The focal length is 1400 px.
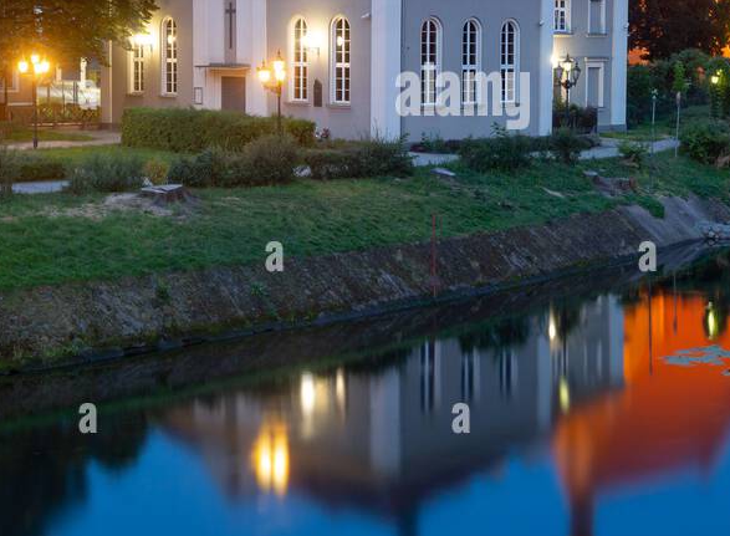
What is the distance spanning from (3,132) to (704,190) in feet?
67.9

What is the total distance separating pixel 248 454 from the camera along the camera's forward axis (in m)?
19.5

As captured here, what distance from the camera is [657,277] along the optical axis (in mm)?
33657

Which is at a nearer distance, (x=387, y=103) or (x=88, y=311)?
(x=88, y=311)

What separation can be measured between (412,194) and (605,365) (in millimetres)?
9532

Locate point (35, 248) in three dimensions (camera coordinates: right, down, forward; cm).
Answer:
(-587, -38, 2549)

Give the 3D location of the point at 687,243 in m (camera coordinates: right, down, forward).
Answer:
(9.03, -0.68, 38.79)

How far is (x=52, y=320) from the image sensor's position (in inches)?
947

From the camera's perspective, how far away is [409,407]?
22144 mm

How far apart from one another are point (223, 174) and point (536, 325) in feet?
26.5

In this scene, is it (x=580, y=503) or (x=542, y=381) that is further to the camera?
(x=542, y=381)

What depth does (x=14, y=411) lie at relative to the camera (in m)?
21.1

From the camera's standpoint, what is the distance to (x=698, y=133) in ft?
147

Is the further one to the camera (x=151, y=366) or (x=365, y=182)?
(x=365, y=182)

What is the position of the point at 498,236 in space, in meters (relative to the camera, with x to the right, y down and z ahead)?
(3.13, -0.73, 32.85)

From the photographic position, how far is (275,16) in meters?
40.6

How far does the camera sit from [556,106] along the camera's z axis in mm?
47213

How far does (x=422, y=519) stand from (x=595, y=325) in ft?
38.9

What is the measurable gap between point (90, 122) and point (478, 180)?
17.0 metres

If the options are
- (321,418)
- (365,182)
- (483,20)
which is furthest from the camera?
(483,20)

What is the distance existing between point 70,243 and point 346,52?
14.8 metres

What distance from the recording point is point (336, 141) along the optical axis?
3656 centimetres

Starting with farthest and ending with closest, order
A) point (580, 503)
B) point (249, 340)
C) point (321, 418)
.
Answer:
point (249, 340) → point (321, 418) → point (580, 503)
